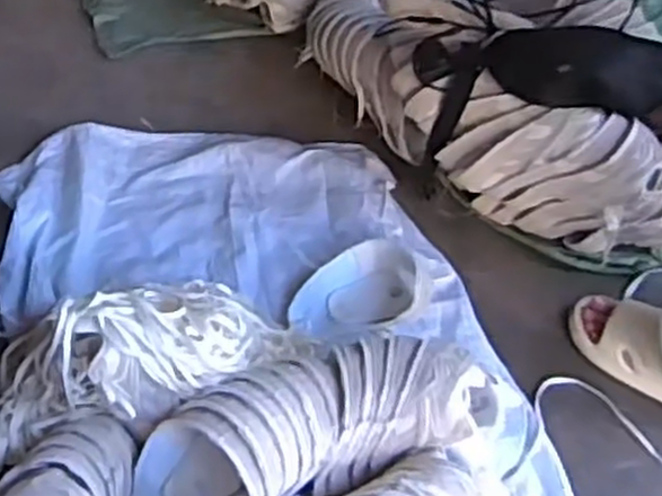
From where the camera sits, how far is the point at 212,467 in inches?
40.87

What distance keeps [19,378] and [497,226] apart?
862 millimetres

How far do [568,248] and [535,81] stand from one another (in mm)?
297

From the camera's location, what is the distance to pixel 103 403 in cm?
108.2

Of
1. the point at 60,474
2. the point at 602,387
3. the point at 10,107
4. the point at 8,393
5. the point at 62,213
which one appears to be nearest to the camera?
the point at 60,474

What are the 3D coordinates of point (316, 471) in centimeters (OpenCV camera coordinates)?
(-2.1, 27.6, 103.2)

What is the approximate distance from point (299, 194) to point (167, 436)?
64.2 centimetres

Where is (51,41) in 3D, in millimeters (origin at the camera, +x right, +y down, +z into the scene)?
(-687, -511, 1949)

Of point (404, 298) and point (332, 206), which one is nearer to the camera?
point (404, 298)

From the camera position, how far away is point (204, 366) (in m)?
1.075

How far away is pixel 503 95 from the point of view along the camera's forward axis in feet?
4.485

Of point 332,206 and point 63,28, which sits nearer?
point 332,206

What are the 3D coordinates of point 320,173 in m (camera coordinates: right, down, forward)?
(-0.024, -0.141, 1.573)

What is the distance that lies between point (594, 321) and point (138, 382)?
707 mm

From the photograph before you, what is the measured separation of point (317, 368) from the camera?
1.094 metres

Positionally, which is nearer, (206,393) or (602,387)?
(206,393)

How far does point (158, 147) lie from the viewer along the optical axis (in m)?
1.649

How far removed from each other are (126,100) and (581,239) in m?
0.986

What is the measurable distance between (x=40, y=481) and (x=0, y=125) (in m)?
1.012

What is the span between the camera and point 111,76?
1.846 metres

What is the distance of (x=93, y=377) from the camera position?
3.369 ft

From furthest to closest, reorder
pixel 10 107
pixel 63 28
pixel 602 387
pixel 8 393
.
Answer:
pixel 63 28 > pixel 10 107 > pixel 602 387 > pixel 8 393

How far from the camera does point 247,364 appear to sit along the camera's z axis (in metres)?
1.157
